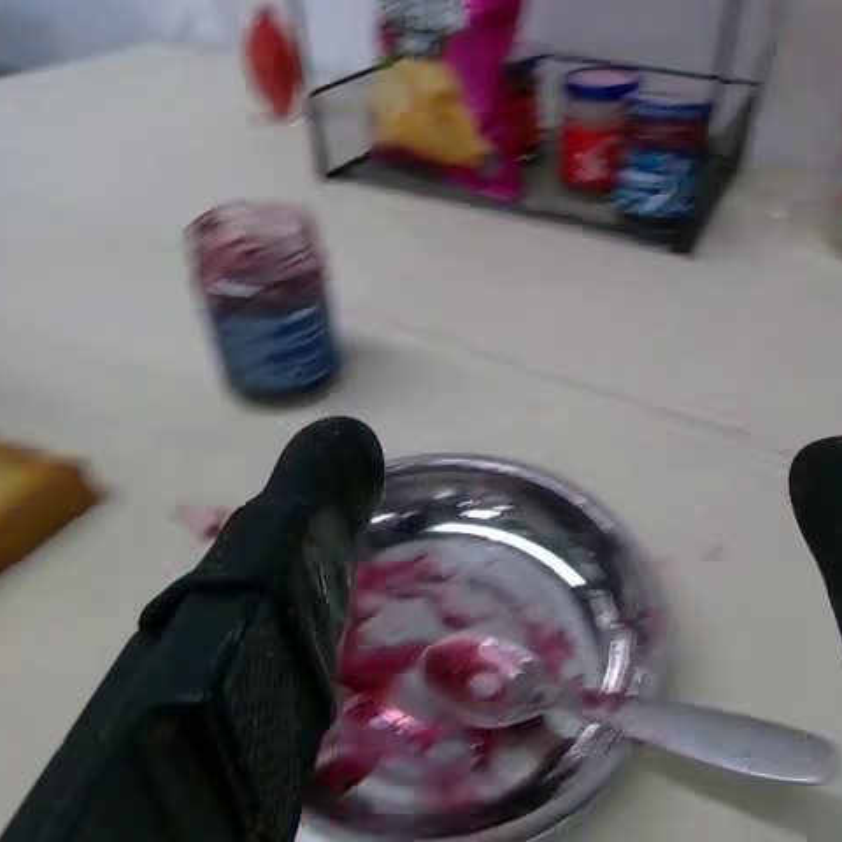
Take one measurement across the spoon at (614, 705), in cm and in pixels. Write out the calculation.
True size ≈ 12.4 cm
Edge pixels: (419, 670), (833, 745)
Apparent size = √((833 - 419)² + (745 - 670)²) = 421 px
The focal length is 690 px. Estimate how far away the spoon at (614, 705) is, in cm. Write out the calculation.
Depth = focal length · true size / apparent size = 690 · 12.4 / 421 = 20.3 cm
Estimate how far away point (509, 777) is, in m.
0.190
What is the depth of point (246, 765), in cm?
6.1
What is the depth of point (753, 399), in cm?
34.9
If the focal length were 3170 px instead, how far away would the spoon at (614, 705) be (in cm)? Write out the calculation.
Depth = focal length · true size / apparent size = 3170 · 12.4 / 421 = 93.4 cm
